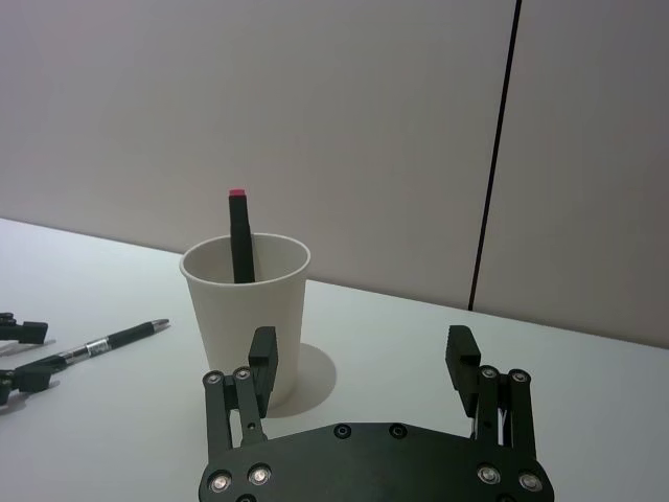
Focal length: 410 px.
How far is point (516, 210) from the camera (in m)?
0.389
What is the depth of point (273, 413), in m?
0.300
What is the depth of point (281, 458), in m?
0.111
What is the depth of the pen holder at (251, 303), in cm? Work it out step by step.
Physical size ≈ 7.0 cm
Opposite edges: (195, 312), (301, 324)
Size in the image = √((301 - 195)² + (324 - 312)²) = 107 px
Distance = focal length × physical size / size in the image = 410 × 7.0 / 107 = 26.8 cm
